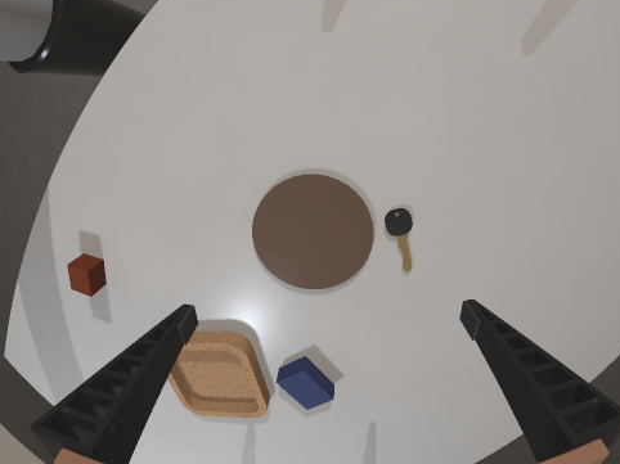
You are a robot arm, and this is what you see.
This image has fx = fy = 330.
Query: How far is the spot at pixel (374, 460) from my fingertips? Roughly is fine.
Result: 33 cm.
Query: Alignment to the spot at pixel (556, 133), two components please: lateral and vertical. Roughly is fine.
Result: Right 18 cm, up 7 cm.
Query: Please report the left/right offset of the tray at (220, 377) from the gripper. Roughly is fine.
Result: Left 10 cm.
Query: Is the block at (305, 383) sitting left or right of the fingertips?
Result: Left.
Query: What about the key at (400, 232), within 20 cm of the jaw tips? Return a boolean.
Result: True
